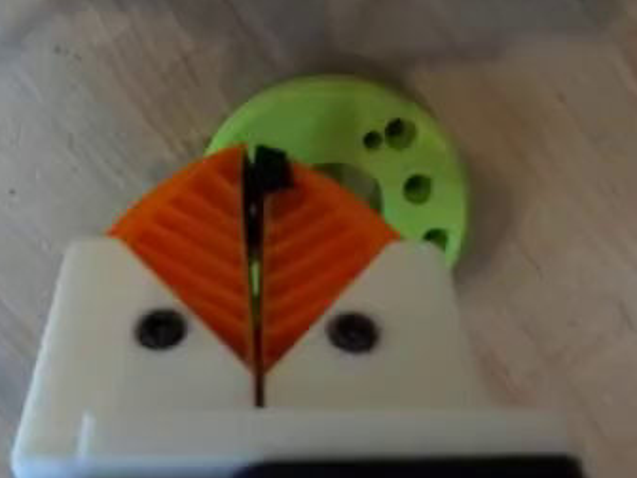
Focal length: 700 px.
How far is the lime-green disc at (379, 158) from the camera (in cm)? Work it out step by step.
Physical span ~ 8.1 cm
Edge pixels: (249, 98), (470, 200)
Span in pixels = sqrt((470 - 249)**2 + (200 - 98)**2) = 243 px
Depth = focal length * physical span / span in pixels = 700 * 8.1 / 243 = 23.3 cm
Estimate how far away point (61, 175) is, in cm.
23.9
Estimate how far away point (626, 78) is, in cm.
24.6
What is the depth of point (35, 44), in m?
0.229
